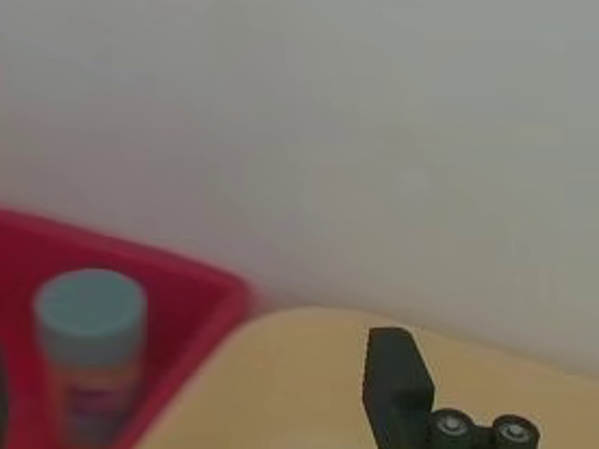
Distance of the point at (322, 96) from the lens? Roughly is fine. 38 cm
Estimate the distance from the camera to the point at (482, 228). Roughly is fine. 38 cm
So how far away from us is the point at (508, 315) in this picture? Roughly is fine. 40 cm
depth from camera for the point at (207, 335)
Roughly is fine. 39 cm
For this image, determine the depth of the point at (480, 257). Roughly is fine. 39 cm
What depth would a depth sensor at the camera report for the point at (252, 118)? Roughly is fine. 40 cm
